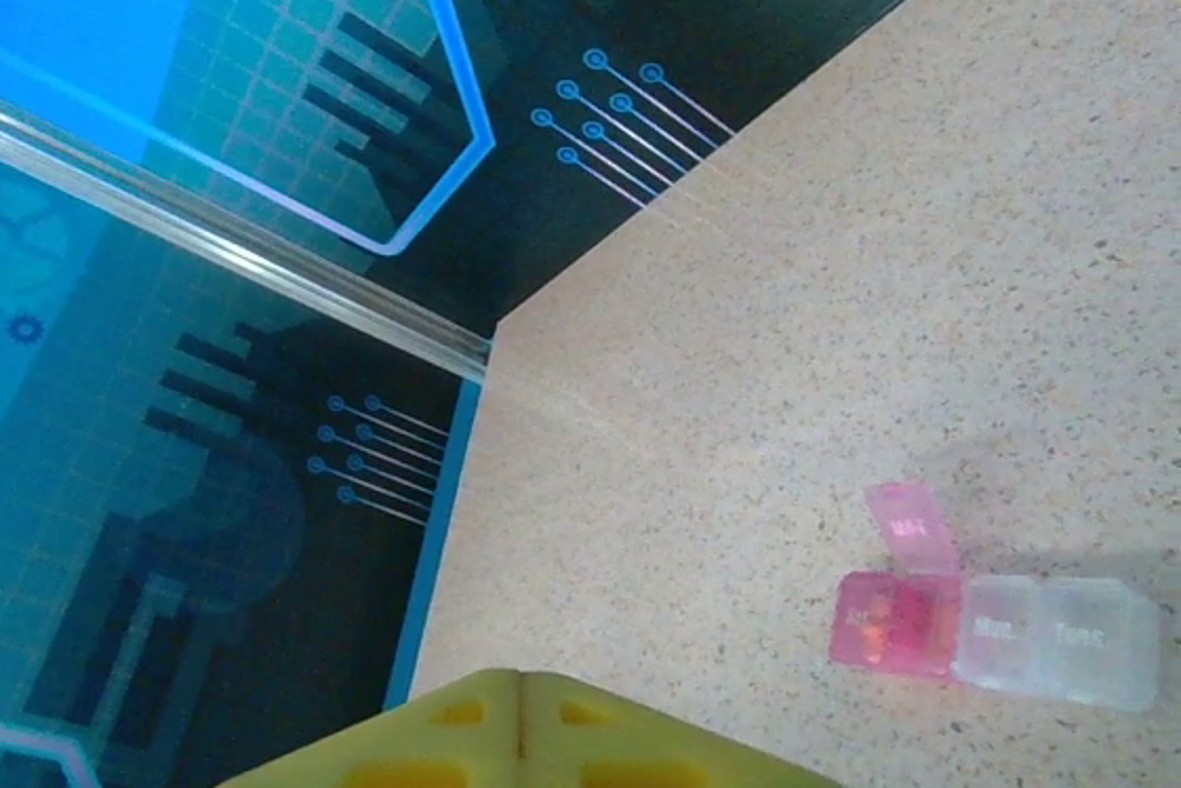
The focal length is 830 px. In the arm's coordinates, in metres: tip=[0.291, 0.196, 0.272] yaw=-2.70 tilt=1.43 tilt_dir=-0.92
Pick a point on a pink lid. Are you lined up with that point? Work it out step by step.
Pink lid: pixel (908, 515)
Where the gripper would land, going straight down: right of the image
Error right in the image ≈ -0.046 m
Error up in the image ≈ 0.169 m
Image right, in the arm's axes = (cos(yaw), sin(yaw)) = (cos(-2.70), sin(-2.70)) = (-0.904, -0.427)
Image up, in the arm's axes = (-sin(yaw), cos(yaw)) = (0.427, -0.904)
Move = error right · image right + error up · image up = -0.046 · (-0.904, -0.427) + 0.169 · (0.427, -0.904) = (0.114, -0.133) m
Goal = tip + move = (0.291, 0.196) + (0.114, -0.133) = (0.405, 0.063) m
Length of the move = √(0.114² + (-0.133)²) = 0.175 m
Lined up (within 0.02 m)? 0.175 ≥ 0.02, so no
